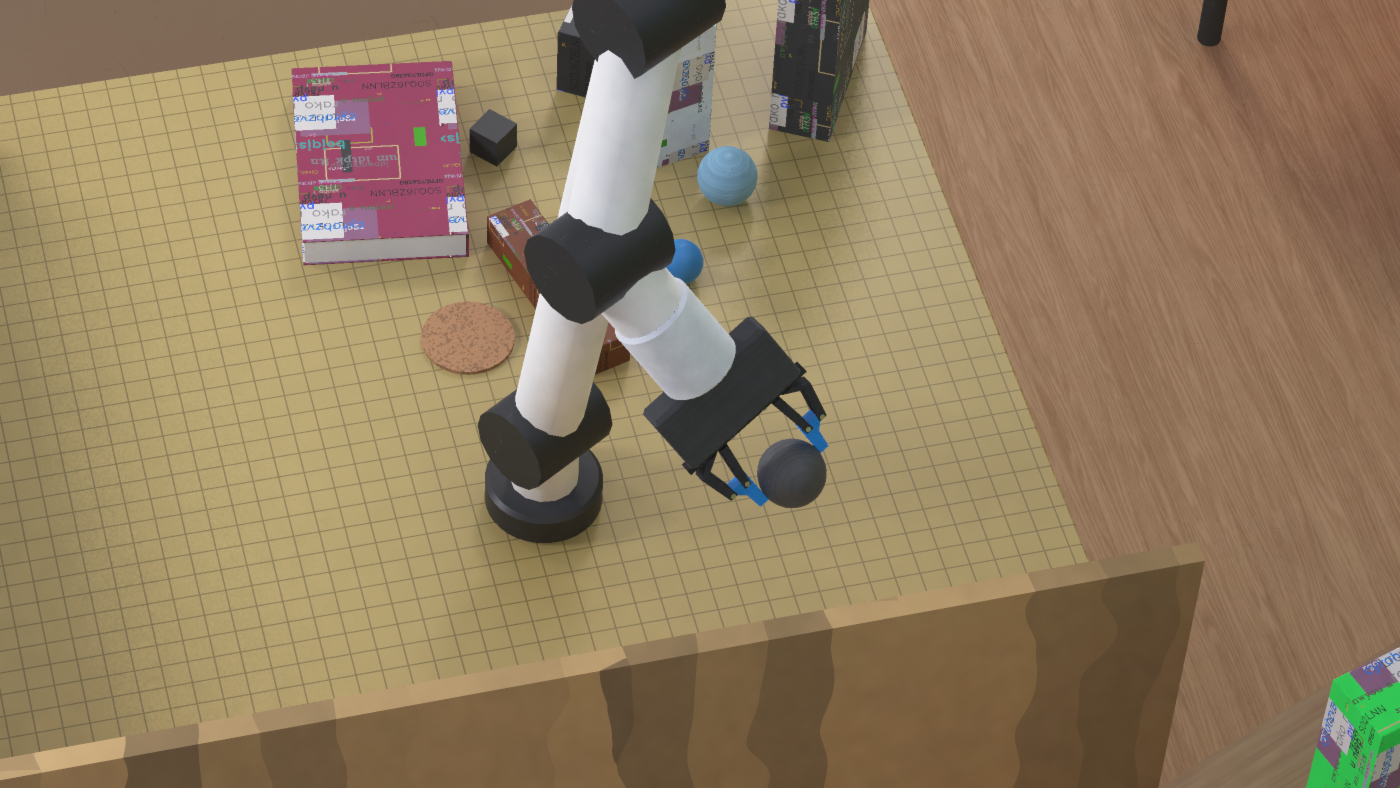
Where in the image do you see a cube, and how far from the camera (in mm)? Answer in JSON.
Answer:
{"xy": [493, 137], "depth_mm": 4197}

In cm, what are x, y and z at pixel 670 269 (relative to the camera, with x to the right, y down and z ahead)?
(-2.7, -11.5, 410.1)

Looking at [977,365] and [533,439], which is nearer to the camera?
[533,439]

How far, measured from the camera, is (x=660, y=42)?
334.9 cm

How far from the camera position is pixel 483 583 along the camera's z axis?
3.893 m

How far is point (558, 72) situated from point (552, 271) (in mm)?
864

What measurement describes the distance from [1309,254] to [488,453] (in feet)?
4.790

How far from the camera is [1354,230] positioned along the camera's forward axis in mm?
5063

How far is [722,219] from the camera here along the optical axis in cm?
418.5

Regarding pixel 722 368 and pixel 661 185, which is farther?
pixel 661 185

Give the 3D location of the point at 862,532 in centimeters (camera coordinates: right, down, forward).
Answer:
(14.5, 12.3, 394.7)

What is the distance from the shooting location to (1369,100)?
5.198 m

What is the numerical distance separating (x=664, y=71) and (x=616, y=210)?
11.5 centimetres

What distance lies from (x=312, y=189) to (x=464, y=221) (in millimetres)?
147

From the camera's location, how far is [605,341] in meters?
4.030

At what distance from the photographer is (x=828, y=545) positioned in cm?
393.6

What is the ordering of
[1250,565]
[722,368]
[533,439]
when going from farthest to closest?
[1250,565] → [533,439] → [722,368]

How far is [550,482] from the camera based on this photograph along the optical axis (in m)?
3.891
